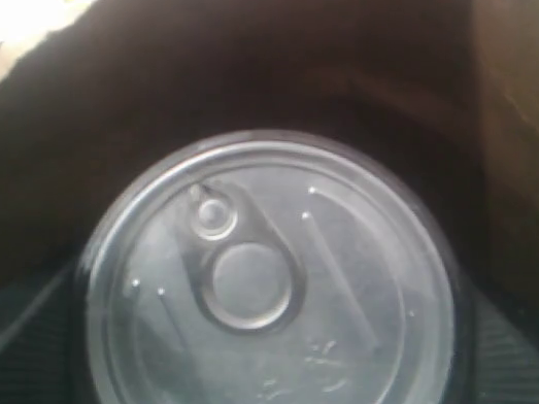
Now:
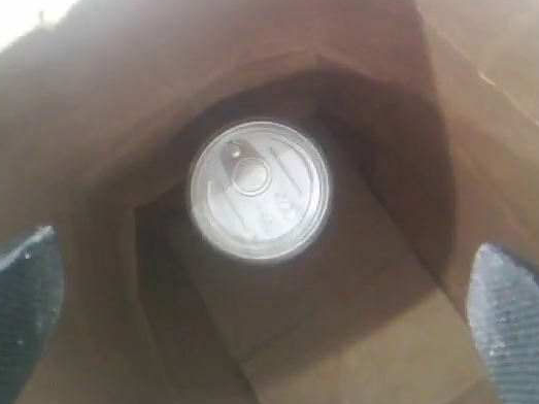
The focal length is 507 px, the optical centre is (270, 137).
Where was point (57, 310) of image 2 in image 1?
on the gripper
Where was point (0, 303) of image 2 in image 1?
on the gripper
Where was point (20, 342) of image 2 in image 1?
on the gripper
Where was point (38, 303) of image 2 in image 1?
on the gripper
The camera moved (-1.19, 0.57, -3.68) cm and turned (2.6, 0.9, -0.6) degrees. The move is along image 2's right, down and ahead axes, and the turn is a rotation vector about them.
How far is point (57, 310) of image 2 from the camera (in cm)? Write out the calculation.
Same point in image 1: it moves with the camera, so can't triangulate
Depth by eye: about 11.9 cm
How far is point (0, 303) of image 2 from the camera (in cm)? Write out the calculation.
Same point in image 1: it moves with the camera, so can't triangulate
Depth by eye: about 9.4 cm
